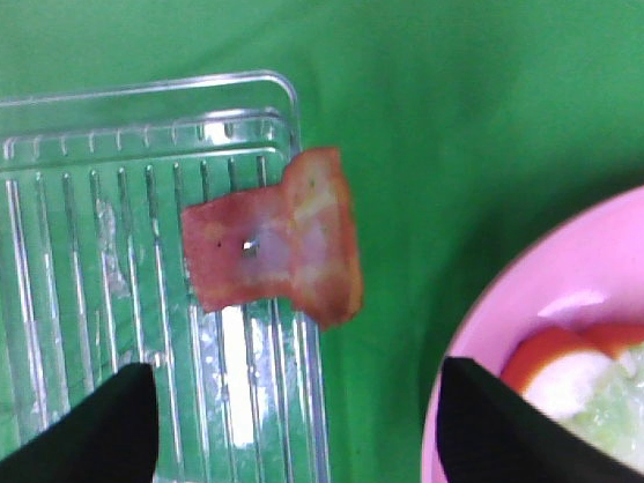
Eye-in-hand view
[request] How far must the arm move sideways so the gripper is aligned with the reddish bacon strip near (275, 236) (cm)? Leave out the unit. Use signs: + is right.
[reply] -0.6
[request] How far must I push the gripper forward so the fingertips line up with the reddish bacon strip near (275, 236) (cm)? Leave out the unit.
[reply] 10.8
